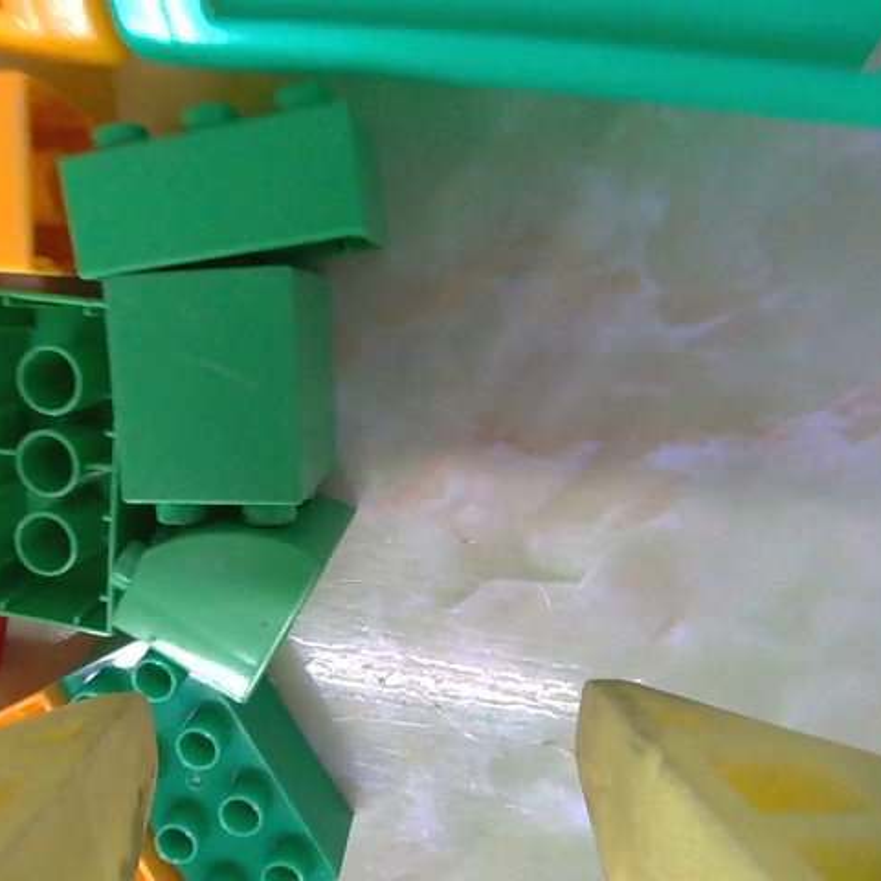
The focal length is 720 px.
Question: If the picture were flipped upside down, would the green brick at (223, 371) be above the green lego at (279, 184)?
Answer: yes

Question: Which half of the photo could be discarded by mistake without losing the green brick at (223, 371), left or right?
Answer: right

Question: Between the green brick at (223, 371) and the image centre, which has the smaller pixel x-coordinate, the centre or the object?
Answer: the object

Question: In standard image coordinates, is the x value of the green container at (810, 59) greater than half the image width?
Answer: yes

